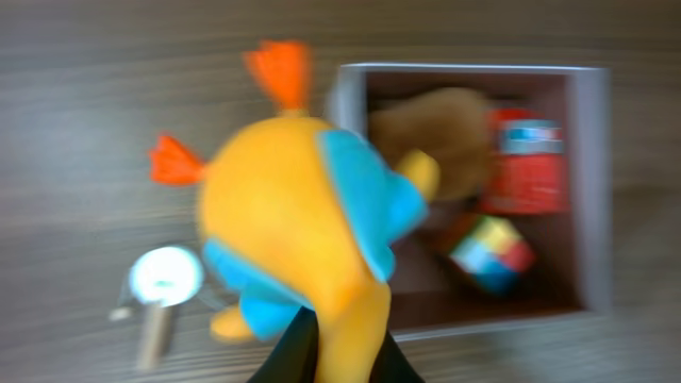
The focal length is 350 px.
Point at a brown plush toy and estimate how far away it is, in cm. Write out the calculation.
Location: (436, 122)
Endpoints: (376, 146), (490, 143)
Apparent span = √((490 - 376)² + (146 - 143)²) = 114 px
Real span ≈ 8.9 cm
Depth = focal length × real span / apparent span = 350 × 8.9 / 114 = 27.3 cm
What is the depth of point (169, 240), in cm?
30.1
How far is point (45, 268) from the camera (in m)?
0.286
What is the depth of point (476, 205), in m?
0.330
